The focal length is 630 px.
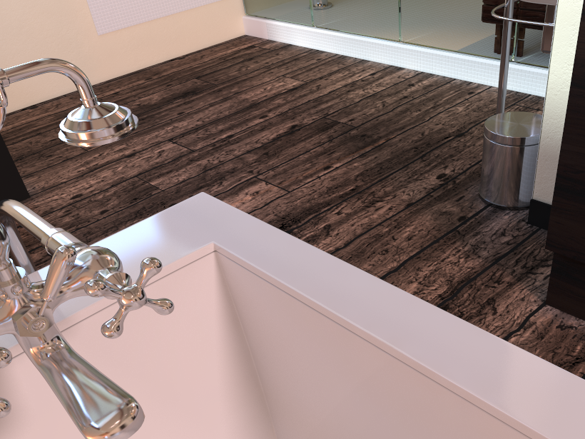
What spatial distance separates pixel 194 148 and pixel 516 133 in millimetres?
1450

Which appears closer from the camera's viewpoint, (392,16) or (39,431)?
(39,431)

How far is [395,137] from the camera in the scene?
8.99 feet

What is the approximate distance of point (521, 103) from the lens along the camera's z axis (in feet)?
9.53

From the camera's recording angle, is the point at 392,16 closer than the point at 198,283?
No

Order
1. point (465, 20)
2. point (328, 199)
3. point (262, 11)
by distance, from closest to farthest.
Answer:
point (328, 199) < point (465, 20) < point (262, 11)

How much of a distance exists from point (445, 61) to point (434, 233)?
151 cm

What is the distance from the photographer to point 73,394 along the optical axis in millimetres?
577

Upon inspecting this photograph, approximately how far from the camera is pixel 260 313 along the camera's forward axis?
0.93m

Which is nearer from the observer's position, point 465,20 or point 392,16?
point 465,20

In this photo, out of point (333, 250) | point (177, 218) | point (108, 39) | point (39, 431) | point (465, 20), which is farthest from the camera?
point (108, 39)

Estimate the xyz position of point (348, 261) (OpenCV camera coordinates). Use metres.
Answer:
(0.18, 0.13, 2.00)

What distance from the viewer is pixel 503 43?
2134mm

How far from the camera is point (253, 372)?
1.04 meters

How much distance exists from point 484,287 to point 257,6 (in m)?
3.01

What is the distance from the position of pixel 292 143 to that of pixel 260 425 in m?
1.88

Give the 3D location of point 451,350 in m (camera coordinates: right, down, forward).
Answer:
(0.18, 0.15, 0.69)

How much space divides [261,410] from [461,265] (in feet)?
3.43

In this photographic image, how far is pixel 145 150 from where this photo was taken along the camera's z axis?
9.53 ft

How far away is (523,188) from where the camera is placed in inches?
82.1

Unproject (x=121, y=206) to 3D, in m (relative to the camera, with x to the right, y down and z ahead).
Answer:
(-0.66, -0.05, 2.47)

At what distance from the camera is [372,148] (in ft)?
8.76

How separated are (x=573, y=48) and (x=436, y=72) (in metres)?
1.70
